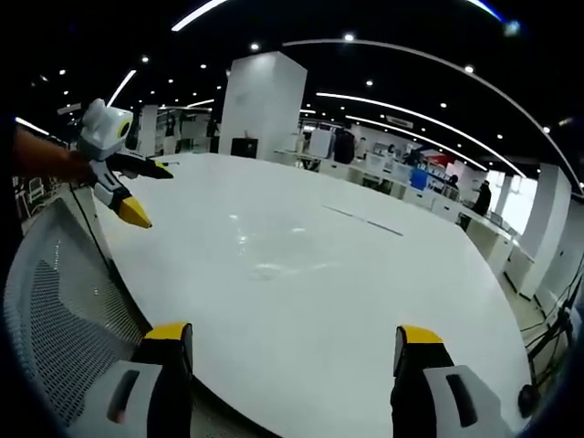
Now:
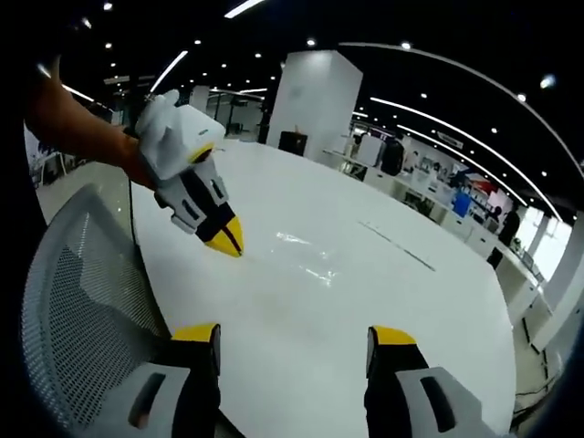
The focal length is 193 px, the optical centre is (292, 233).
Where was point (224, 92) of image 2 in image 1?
[173, 108]
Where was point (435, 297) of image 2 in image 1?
[412, 260]
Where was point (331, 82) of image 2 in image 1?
[276, 83]
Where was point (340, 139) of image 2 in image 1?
[290, 137]
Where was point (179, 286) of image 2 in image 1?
[157, 293]
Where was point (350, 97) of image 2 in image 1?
[296, 95]
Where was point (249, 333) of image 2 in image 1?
[237, 324]
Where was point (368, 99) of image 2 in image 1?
[314, 95]
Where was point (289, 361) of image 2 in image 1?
[285, 343]
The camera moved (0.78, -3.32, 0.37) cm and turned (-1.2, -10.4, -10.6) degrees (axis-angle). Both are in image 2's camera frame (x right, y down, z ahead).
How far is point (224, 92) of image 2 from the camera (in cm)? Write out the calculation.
Same point in image 1: (173, 108)
Lens distortion: too large to triangulate
Estimated depth ≈ 462.7 cm
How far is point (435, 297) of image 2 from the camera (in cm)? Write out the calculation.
Same point in image 1: (412, 260)
Lens distortion: too large to triangulate
Estimated depth ≈ 35.5 cm
